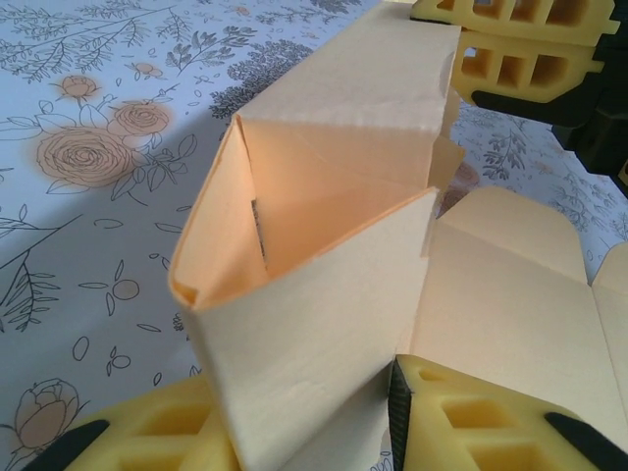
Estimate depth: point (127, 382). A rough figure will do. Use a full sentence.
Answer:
The distance from the camera to point (127, 382) is 13 cm.
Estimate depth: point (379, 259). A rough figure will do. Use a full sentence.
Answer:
The distance from the camera to point (379, 259) is 7 cm.
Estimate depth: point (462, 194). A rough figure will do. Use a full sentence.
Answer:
The distance from the camera to point (462, 194) is 27 cm.
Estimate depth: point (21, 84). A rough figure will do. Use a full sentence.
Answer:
The distance from the camera to point (21, 84) is 20 cm.
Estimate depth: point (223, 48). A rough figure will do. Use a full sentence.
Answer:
The distance from the camera to point (223, 48) is 29 cm.
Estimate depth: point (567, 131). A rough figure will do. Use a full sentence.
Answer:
The distance from the camera to point (567, 131) is 17 cm.
